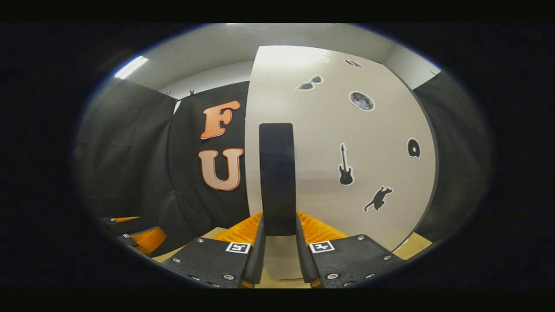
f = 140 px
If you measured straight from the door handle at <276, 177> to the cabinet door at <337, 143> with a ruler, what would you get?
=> roughly 11.1 cm
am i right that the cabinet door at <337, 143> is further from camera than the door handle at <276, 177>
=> yep
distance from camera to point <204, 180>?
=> Somewhere near 76.8 cm.
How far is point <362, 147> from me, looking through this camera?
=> The depth is 18.2 cm.
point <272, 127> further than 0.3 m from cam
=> nope
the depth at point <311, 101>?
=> It's roughly 18.9 cm from the lens.
